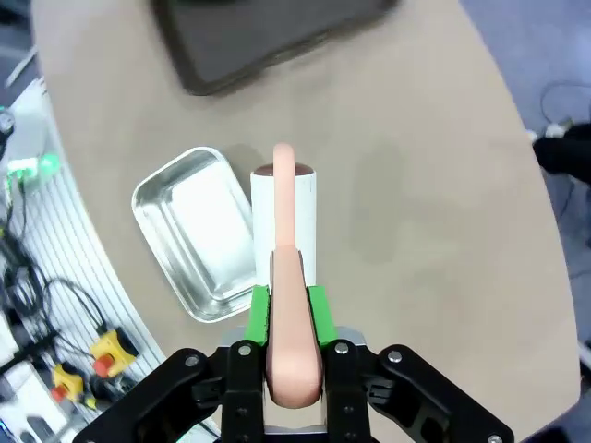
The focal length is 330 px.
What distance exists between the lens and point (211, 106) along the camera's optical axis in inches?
15.22

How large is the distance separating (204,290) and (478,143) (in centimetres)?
39.2

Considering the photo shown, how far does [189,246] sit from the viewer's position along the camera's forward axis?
417mm

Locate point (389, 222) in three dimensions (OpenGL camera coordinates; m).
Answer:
(0.110, 0.006, -0.388)

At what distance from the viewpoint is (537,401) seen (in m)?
0.41

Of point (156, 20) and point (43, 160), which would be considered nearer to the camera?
point (156, 20)

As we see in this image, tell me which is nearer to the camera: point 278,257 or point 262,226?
point 278,257

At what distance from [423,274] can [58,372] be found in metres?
0.83

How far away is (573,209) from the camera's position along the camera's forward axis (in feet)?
3.65

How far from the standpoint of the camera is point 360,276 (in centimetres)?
40.2

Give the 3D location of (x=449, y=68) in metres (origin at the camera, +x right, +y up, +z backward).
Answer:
(0.186, 0.194, -0.347)

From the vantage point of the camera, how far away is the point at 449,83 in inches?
13.80

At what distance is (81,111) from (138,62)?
11.7cm

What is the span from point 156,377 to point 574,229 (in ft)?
5.41

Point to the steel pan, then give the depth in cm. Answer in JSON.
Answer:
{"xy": [199, 231], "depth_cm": 41.4}

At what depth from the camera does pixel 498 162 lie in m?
0.36

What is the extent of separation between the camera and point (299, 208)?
0.20 meters

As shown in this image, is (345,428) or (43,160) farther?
(43,160)
